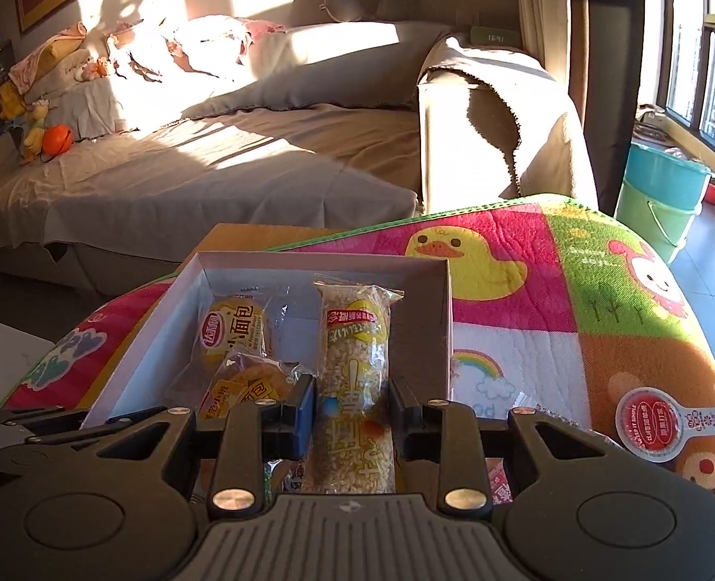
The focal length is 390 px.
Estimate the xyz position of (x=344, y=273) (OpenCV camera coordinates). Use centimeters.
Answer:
(-1.0, -1.3, 28.6)

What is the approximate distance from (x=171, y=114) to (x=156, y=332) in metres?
1.393

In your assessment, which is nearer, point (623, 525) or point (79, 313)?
point (623, 525)

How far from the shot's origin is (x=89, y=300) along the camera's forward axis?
1153mm

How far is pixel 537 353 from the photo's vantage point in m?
0.279

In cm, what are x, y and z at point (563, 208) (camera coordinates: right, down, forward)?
(26.2, -10.4, 44.4)

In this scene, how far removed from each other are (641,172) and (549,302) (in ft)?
3.433

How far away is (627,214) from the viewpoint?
107.0 centimetres

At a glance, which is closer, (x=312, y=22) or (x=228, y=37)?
(x=228, y=37)

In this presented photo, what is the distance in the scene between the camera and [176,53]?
3.695 ft

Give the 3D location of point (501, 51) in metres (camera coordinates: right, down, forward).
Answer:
(0.355, -0.584, 0.789)

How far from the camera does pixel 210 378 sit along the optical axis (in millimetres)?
246

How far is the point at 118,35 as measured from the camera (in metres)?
1.216

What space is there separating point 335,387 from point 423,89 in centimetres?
56.1

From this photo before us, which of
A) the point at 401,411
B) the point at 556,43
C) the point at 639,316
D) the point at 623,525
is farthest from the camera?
the point at 556,43

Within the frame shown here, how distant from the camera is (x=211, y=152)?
906 mm

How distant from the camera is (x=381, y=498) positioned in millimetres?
57

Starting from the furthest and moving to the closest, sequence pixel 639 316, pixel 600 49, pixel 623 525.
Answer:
pixel 600 49
pixel 639 316
pixel 623 525

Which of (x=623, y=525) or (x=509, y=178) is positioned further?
(x=509, y=178)

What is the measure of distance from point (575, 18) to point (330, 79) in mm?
750

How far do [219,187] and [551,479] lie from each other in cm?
82.2

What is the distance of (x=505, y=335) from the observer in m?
0.296

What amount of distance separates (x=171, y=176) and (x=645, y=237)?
141.5 centimetres
